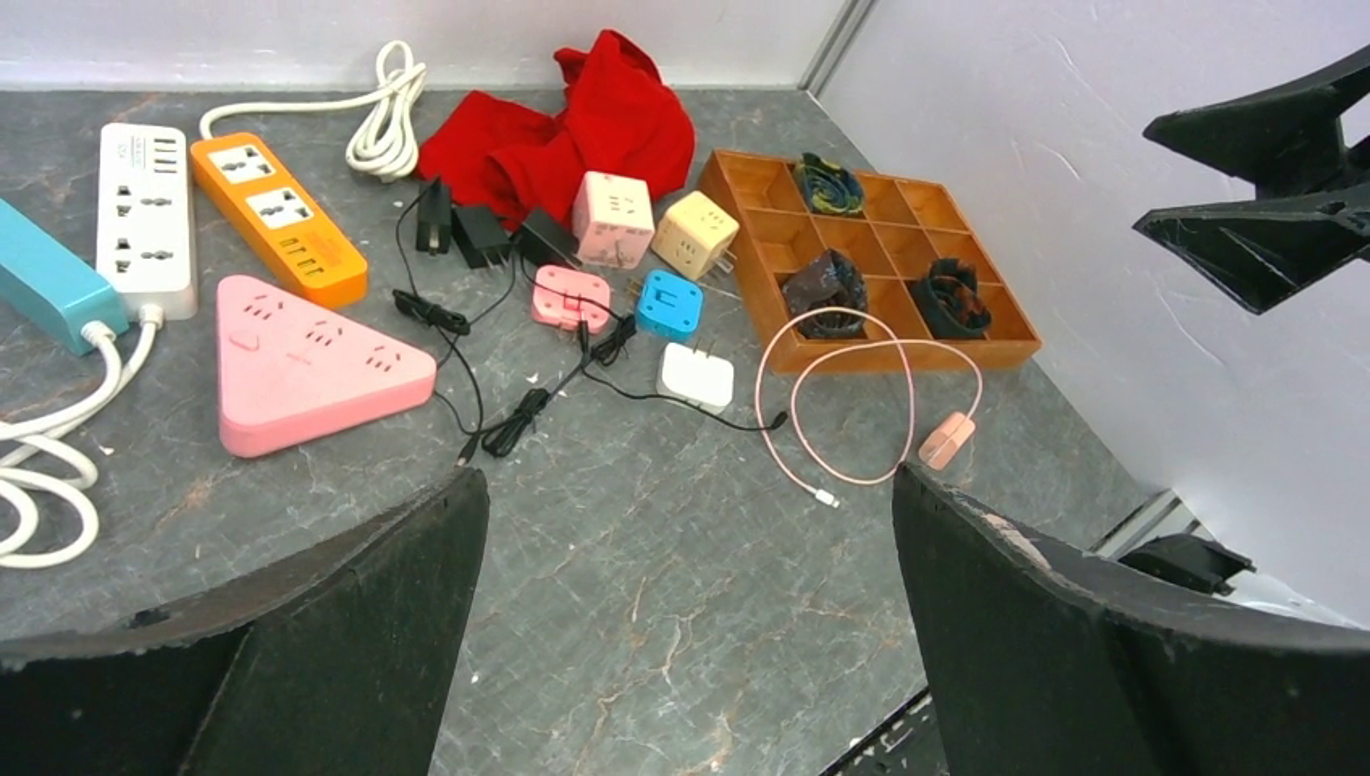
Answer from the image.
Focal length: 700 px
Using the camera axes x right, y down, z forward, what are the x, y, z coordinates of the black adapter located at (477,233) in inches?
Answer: (-7.1, -5.1, 22.8)
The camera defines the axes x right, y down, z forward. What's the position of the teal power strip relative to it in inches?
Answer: (-14.7, -2.3, 15.8)
